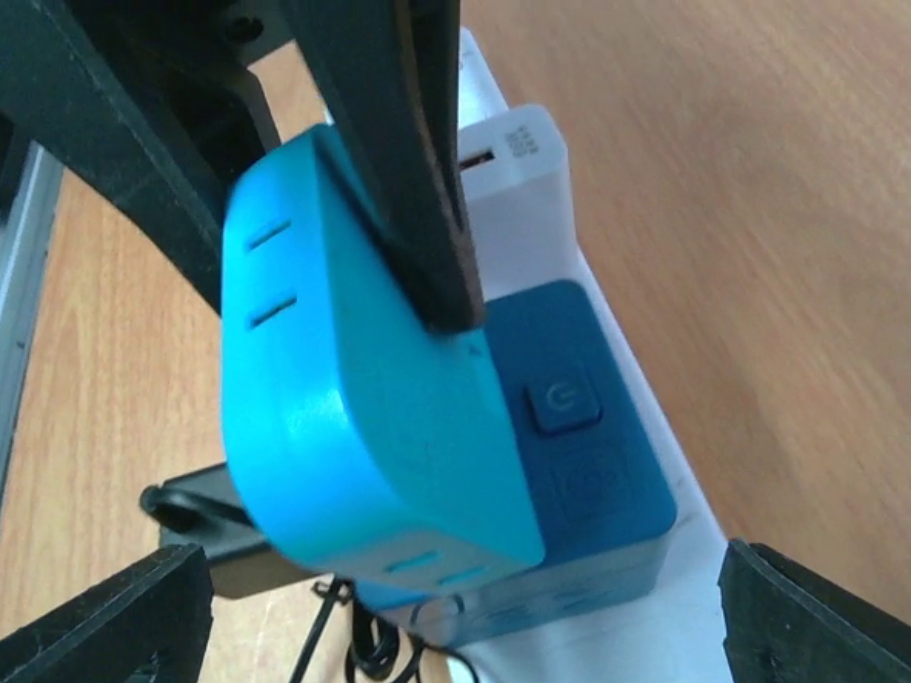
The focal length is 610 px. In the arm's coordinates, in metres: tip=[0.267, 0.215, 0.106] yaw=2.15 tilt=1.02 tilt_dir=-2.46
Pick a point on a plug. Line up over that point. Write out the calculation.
Plug: at (373, 400)
Going straight down, the gripper lands at: (462, 579)
Offset right in the picture: about -0.002 m
Offset up in the picture: about 0.007 m
Picture right, in the arm's axes = (cos(yaw), sin(yaw)) = (cos(2.15), sin(2.15)) = (-0.547, 0.837)
Picture up, in the arm's axes = (-sin(yaw), cos(yaw)) = (-0.837, -0.547)
Move = offset right * picture right + offset up * picture up = -0.002 * (-0.547, 0.837) + 0.007 * (-0.837, -0.547) = (-0.005, -0.006) m
Target = tip + move = (0.267, 0.215) + (-0.005, -0.006) = (0.262, 0.209) m
Length of the move = sqrt((-0.005)^2 + (-0.006)^2) = 0.008 m
Lined up before the move (within 0.02 m)? 0.008 < 0.02, so yes
